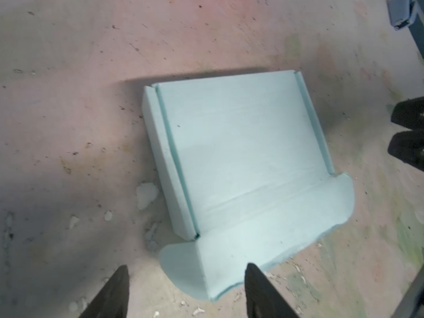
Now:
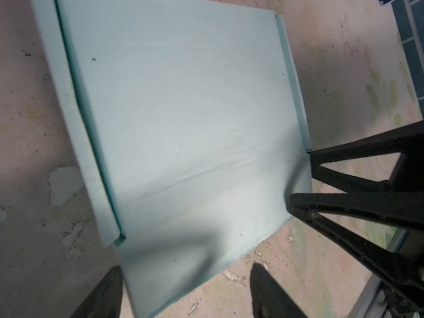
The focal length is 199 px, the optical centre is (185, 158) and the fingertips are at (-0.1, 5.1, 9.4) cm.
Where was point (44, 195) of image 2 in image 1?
[133, 203]
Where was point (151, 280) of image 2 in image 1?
[217, 268]
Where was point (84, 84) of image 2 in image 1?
[174, 141]
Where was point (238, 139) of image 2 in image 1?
[271, 168]
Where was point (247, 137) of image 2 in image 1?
[278, 166]
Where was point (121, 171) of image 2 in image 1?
[195, 193]
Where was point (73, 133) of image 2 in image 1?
[170, 170]
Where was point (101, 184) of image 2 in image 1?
[185, 200]
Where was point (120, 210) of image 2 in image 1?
[196, 218]
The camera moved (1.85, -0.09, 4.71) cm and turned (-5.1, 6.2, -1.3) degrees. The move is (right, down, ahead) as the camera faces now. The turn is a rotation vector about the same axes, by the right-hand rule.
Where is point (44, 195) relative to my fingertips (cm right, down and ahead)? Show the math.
In image 1: (133, 203)
Lens distortion: small
Without the rotation = (133, 203) rotated by (5.1, -6.2, 1.3) degrees = (109, 184)
Parallax in x = 109 − 44 = 65 px
Pixels from centre = 109 − 185 = -76 px
Depth = (focal length × move right − pixels from centre × move ahead) ÷ parallax = (199 × 1.85 − (-76) × 4.71) ÷ 65 = (368.15 − (-357.96)) ÷ 65 = 726.11 ÷ 65 = 11.2 cm
Right of the camera ≈ -7.9 cm
Down from the camera ≈ 1.9 cm
From the fingertips = (right, down, depth) − fingertips = (-7.9, 1.9, 11.2) − (-0.1, 5.1, 9.4) = (-7.8, -3.2, 1.8) cm
Is that point where the fingertips would close? no
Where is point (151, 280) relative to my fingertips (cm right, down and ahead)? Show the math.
In image 1: (217, 268)
Lens distortion: small
Without the rotation = (217, 268) rotated by (5.1, -6.2, 1.3) degrees = (192, 245)
Parallax in x = 192 − 151 = 41 px
Pixels from centre = 192 − 185 = 7 px
Depth = (focal length × move right − pixels from centre × move ahead) ÷ parallax = (199 × 1.85 − 7 × 4.71) ÷ 41 = (368.15 − 32.97) ÷ 41 = 335.18 ÷ 41 = 8.2 cm
Right of the camera ≈ -1.4 cm
Down from the camera ≈ 4.7 cm
From the fingertips = (right, down, depth) − fingertips = (-1.4, 4.7, 8.2) − (-0.1, 5.1, 9.4) = (-1.3, -0.4, -1.2) cm
Is that point where the fingertips would close? yes
